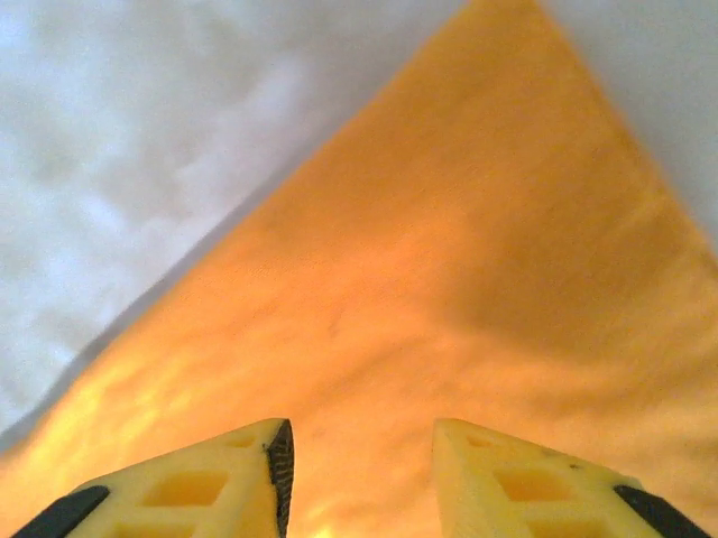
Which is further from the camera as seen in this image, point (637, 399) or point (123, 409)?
point (123, 409)

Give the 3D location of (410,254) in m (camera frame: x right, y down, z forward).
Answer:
(0.012, -0.005, 0.109)

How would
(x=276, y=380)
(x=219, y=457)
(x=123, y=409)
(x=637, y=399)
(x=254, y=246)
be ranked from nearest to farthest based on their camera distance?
(x=219, y=457)
(x=637, y=399)
(x=254, y=246)
(x=276, y=380)
(x=123, y=409)

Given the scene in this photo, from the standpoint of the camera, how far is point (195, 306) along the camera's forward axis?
14.7 cm

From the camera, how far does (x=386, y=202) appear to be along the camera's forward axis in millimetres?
105

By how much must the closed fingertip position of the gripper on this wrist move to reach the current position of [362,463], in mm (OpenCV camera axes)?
(1, 29, 56)

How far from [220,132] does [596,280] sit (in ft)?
0.319

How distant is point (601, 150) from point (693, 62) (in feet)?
0.061

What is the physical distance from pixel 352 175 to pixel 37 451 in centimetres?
26.5

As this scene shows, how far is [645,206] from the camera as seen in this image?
0.278 feet

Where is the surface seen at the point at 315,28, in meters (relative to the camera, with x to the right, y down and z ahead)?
(-0.009, -0.053, 0.094)

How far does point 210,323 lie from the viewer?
148 mm

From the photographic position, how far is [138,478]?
6.6 centimetres

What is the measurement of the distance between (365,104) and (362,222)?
28 millimetres

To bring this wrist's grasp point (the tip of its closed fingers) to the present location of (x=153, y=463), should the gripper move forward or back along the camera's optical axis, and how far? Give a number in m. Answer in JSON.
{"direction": "back", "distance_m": 0.022}

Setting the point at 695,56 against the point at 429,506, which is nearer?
the point at 695,56

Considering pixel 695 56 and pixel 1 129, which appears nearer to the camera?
pixel 695 56

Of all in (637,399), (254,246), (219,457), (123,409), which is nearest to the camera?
(219,457)

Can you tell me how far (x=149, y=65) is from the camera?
114mm

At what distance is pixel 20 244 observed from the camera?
170mm

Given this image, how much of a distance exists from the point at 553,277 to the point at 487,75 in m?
0.045

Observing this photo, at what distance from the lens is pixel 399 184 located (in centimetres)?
10.2

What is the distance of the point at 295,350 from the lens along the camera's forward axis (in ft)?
0.452

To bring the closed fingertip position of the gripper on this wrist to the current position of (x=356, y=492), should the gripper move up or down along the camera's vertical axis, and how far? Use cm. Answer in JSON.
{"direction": "down", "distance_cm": 4.3}

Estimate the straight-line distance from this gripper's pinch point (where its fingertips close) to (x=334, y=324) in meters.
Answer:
0.041

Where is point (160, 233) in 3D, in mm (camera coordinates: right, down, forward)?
(-62, -13, 138)

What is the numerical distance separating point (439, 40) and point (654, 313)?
0.237 ft
